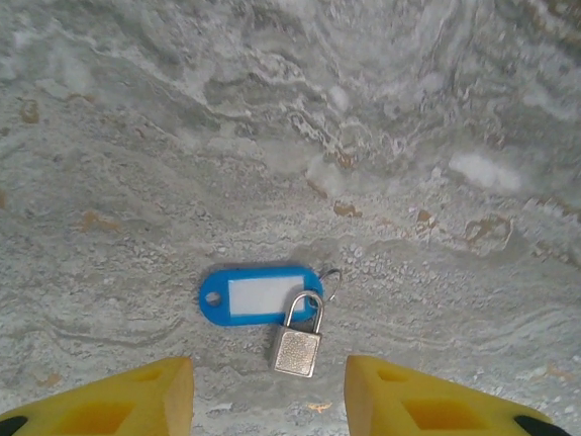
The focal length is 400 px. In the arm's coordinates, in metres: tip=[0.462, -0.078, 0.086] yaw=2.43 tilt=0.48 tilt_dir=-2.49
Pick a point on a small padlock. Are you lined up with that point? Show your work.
Small padlock: pixel (298, 343)
Where the gripper would land: (251, 324)
Offset right in the picture ≈ 0.018 m
Offset up in the picture ≈ -0.007 m
Picture right, in the arm's axes = (cos(yaw), sin(yaw)) = (cos(2.43), sin(2.43)) = (-0.757, 0.653)
Picture up, in the arm's axes = (-sin(yaw), cos(yaw)) = (-0.653, -0.757)
Move = offset right · picture right + offset up · picture up = 0.018 · (-0.757, 0.653) + (-0.007) · (-0.653, -0.757) = (-0.009, 0.017) m
Target = tip + move = (0.462, -0.078) + (-0.009, 0.017) = (0.453, -0.061) m
Distance to move = √((-0.009)² + 0.017²) = 0.019 m
Lined up (within 0.02 m)? 0.019 < 0.02, so yes
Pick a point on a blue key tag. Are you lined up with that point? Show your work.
Blue key tag: pixel (260, 294)
Where the gripper would land: (251, 324)
Offset right in the picture ≈ 0.004 m
Offset up in the picture ≈ 0.012 m
Picture right, in the arm's axes = (cos(yaw), sin(yaw)) = (cos(2.43), sin(2.43)) = (-0.757, 0.653)
Picture up, in the arm's axes = (-sin(yaw), cos(yaw)) = (-0.653, -0.757)
Move = offset right · picture right + offset up · picture up = 0.004 · (-0.757, 0.653) + 0.012 · (-0.653, -0.757) = (-0.011, -0.006) m
Target = tip + move = (0.462, -0.078) + (-0.011, -0.006) = (0.451, -0.084) m
Distance to move = √((-0.011)² + (-0.006)²) = 0.013 m
Lined up (within 0.02 m)? 0.013 < 0.02, so yes
